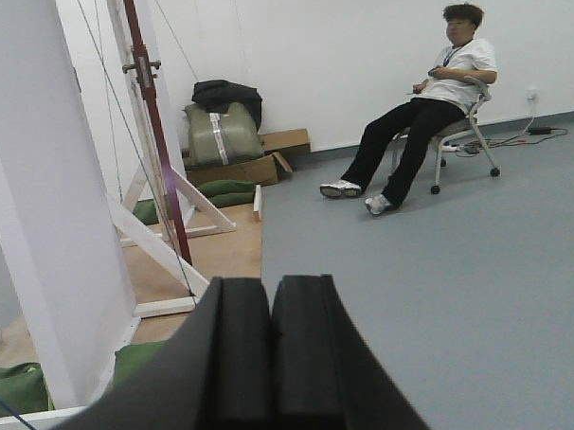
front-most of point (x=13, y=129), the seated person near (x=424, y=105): Point (x=13, y=129)
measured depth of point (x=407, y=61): 4.1 metres
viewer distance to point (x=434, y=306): 1.8 metres
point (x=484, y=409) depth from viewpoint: 1.3 metres
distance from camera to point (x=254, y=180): 3.8 metres
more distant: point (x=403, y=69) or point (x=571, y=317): Point (x=403, y=69)
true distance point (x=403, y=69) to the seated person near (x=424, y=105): 1.2 metres
